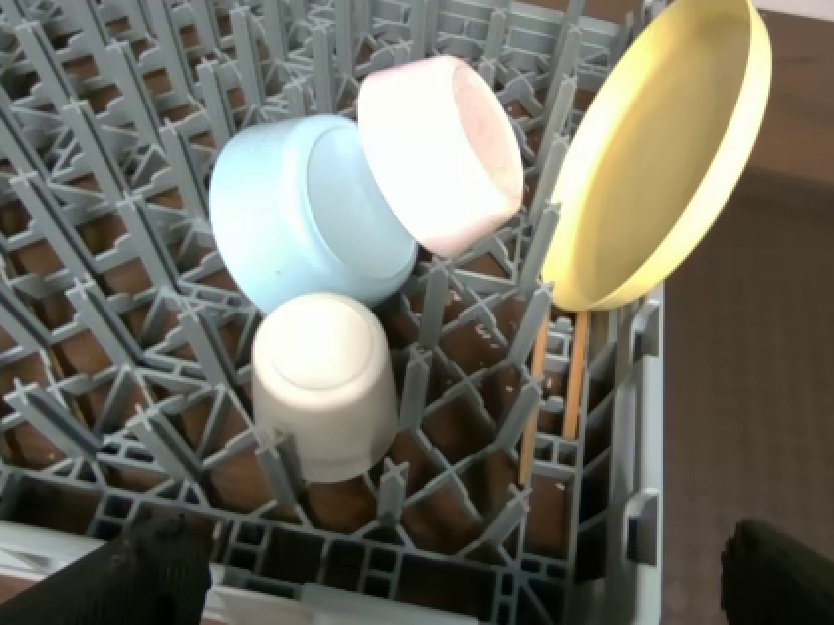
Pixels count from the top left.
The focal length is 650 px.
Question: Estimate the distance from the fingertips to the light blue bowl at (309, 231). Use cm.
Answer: I estimate 23.1 cm.

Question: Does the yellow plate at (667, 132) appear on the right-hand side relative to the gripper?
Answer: Yes

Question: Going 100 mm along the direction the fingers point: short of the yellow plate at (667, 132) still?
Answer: Yes

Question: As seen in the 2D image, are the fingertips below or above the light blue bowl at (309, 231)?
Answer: The fingertips appear below the light blue bowl at (309, 231) in the 2D image.

